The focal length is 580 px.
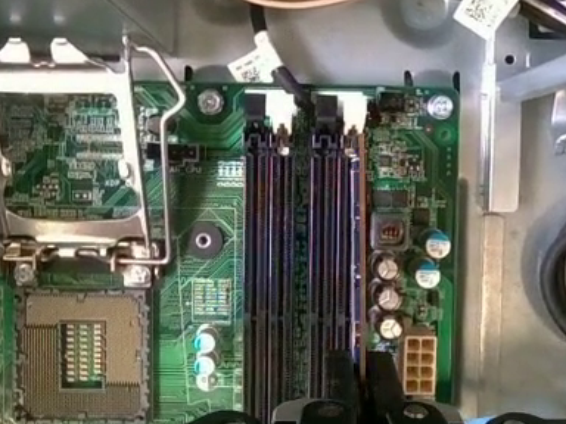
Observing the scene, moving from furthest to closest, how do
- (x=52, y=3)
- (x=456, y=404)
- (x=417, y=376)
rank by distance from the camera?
(x=456, y=404) > (x=417, y=376) > (x=52, y=3)

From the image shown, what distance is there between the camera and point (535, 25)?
18.1cm

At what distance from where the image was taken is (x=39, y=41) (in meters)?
0.159

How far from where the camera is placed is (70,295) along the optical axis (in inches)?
7.33

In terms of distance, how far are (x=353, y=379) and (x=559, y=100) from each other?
4.18 inches

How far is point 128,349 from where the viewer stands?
187 millimetres

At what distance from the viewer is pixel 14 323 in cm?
18.8

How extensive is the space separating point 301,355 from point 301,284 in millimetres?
22

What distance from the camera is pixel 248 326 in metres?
0.182

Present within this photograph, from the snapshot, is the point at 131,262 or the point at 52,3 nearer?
the point at 52,3

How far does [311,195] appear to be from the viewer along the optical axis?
0.177 m

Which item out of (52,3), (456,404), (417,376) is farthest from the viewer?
(456,404)

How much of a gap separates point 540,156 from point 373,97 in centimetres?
6.5

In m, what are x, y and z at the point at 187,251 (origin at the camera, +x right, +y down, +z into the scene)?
(-0.030, 0.012, 0.186)

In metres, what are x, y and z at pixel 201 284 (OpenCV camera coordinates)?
(-0.026, 0.023, 0.187)

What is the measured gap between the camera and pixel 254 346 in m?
0.183

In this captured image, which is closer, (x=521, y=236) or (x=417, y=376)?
(x=417, y=376)

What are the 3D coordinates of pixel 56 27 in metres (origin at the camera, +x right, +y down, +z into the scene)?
(-0.057, -0.047, 0.148)

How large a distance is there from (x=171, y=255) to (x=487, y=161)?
0.106 meters

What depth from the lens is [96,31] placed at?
0.489 ft

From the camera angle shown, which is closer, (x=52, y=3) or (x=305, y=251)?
(x=52, y=3)

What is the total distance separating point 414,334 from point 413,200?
41 millimetres

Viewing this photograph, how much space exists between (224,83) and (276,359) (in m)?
0.088
